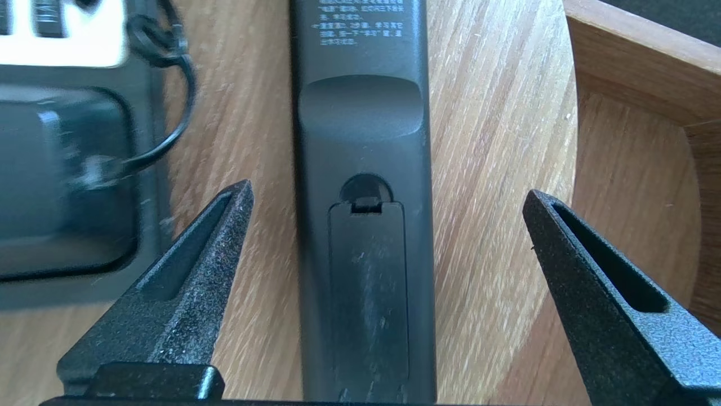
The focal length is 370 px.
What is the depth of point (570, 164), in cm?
14.7
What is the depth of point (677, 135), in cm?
25.4
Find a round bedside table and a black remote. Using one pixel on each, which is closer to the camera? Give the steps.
Round bedside table: at (495, 112), depth ≈ 14.7 cm
Black remote: at (360, 141), depth ≈ 11.5 cm
Compare the depths: 11.5 < 14.7
Closer: black remote
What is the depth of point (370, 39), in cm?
11.4
